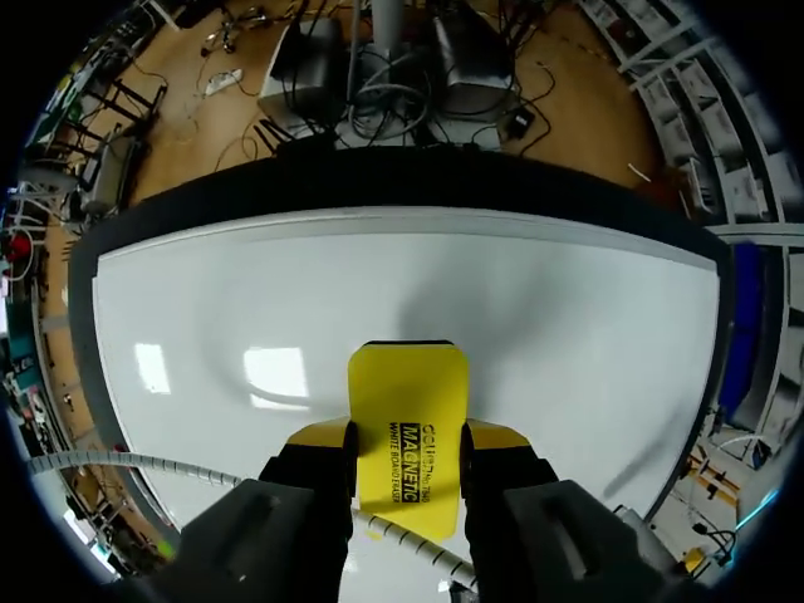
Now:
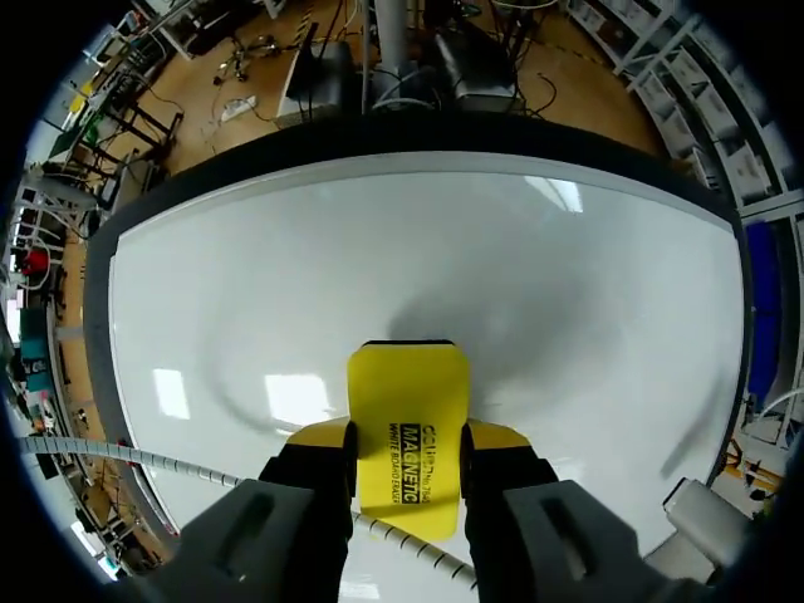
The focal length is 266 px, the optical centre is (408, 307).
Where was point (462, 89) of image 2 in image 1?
[455, 77]
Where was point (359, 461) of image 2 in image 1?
on the gripper
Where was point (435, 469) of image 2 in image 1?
moved
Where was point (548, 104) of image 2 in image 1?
[544, 95]
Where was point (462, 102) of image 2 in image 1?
[453, 90]
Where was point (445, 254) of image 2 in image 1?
[408, 321]
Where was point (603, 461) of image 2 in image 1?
hidden
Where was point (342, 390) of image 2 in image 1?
hidden
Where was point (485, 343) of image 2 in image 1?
hidden
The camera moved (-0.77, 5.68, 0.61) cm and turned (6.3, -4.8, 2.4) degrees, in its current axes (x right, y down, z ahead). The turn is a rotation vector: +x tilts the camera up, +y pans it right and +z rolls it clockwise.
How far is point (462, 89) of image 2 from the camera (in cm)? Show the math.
Match in image 1: (455, 77)
Lens distortion: too large to triangulate
Depth ~ 60.7 cm
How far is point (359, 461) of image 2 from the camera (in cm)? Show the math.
Match in image 1: it moves with the camera, so can't triangulate
Depth ~ 9.2 cm
